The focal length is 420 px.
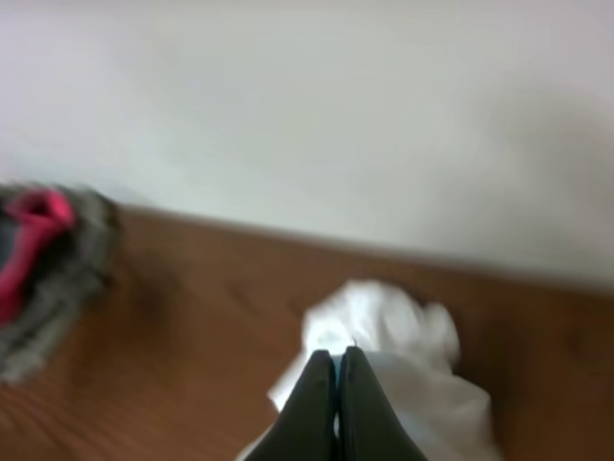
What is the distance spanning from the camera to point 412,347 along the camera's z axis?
47.7 cm

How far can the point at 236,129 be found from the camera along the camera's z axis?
1.559ft

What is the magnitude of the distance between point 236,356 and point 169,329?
111 mm

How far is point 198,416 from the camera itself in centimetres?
50.5

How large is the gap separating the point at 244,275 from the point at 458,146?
1.163 ft

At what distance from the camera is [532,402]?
42.4cm

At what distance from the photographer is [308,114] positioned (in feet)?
1.366

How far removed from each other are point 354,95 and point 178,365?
403mm

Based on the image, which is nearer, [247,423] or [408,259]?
[247,423]

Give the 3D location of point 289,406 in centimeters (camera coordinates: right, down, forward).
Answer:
(-0.3, 2.8, 6.7)

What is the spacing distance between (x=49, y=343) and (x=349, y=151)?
1.636 feet

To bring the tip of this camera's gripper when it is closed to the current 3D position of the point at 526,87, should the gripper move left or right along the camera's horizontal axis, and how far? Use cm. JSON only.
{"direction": "right", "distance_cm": 16.4}

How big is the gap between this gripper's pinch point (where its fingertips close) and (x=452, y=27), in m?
0.289

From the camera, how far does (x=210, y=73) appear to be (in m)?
0.419

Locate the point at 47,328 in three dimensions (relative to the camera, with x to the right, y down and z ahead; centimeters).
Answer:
(-36.4, 13.8, 61.1)

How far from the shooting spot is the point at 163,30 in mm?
396

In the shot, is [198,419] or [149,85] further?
[198,419]

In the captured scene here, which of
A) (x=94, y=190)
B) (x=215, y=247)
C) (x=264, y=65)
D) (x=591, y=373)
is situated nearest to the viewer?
(x=264, y=65)

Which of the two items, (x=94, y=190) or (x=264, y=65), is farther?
(x=94, y=190)

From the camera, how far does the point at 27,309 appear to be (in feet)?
1.993

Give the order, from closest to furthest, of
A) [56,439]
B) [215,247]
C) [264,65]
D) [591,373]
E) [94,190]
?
[264,65]
[591,373]
[56,439]
[215,247]
[94,190]

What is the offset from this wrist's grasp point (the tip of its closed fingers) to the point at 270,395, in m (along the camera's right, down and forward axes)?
(-0.049, 0.161, 0.404)

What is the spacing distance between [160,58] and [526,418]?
528 mm

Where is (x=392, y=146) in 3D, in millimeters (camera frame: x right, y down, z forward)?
(86, -84, 410)

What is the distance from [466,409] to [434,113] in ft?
0.965

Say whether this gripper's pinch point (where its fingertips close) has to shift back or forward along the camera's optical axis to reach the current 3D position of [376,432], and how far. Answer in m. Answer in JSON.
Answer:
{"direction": "back", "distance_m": 0.036}

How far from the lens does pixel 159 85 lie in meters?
0.458
